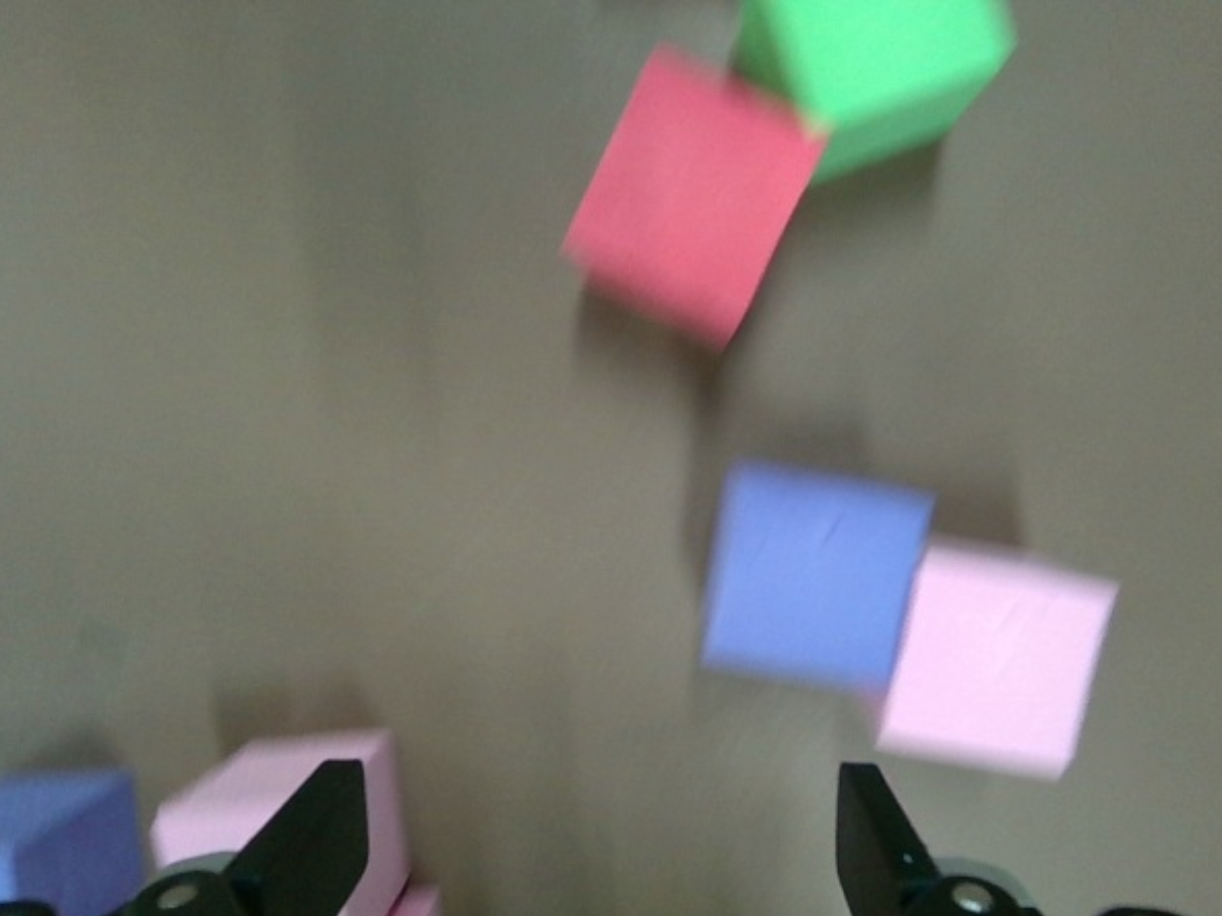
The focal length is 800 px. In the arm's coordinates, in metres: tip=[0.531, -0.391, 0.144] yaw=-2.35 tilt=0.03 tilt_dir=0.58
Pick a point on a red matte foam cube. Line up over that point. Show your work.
Red matte foam cube: pixel (708, 164)
Where the gripper would land: (636, 631)
Error right in the image ~ 0.028 m
Error up in the image ~ 0.158 m
Image right, in the arm's axes = (cos(yaw), sin(yaw)) = (cos(-2.35), sin(-2.35)) = (-0.703, -0.711)
Image up, in the arm's axes = (-sin(yaw), cos(yaw)) = (0.711, -0.703)
Move = error right * image right + error up * image up = 0.028 * (-0.703, -0.711) + 0.158 * (0.711, -0.703) = (0.093, -0.131) m
Goal = tip + move = (0.531, -0.391) + (0.093, -0.131) = (0.624, -0.522) m
Distance to move = sqrt(0.093**2 + (-0.131)**2) = 0.161 m
Lined up before moving (within 0.02 m)? 0.161 >= 0.02, so no
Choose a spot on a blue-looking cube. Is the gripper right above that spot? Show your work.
Blue-looking cube: pixel (817, 548)
Where the gripper would land: (636, 631)
Error right in the image ~ 0.060 m
Error up in the image ~ 0.040 m
Image right, in the arm's axes = (cos(yaw), sin(yaw)) = (cos(-2.35), sin(-2.35)) = (-0.703, -0.711)
Image up, in the arm's axes = (-sin(yaw), cos(yaw)) = (0.711, -0.703)
Move = error right * image right + error up * image up = 0.060 * (-0.703, -0.711) + 0.040 * (0.711, -0.703) = (-0.014, -0.071) m
Goal = tip + move = (0.531, -0.391) + (-0.014, -0.071) = (0.517, -0.462) m
Distance to move = sqrt((-0.014)**2 + (-0.071)**2) = 0.072 m
Lined up (within 0.02 m)? 0.072 >= 0.02, so no
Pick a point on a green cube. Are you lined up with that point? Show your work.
Green cube: pixel (886, 73)
Where the gripper would land: (636, 631)
Error right in the image ~ 0.080 m
Error up in the image ~ 0.182 m
Image right, in the arm's axes = (cos(yaw), sin(yaw)) = (cos(-2.35), sin(-2.35)) = (-0.703, -0.711)
Image up, in the arm's axes = (-sin(yaw), cos(yaw)) = (0.711, -0.703)
Move = error right * image right + error up * image up = 0.080 * (-0.703, -0.711) + 0.182 * (0.711, -0.703) = (0.073, -0.185) m
Goal = tip + move = (0.531, -0.391) + (0.073, -0.185) = (0.604, -0.576) m
Distance to move = sqrt(0.073**2 + (-0.185)**2) = 0.199 m
Lined up (within 0.02 m)? 0.199 >= 0.02, so no
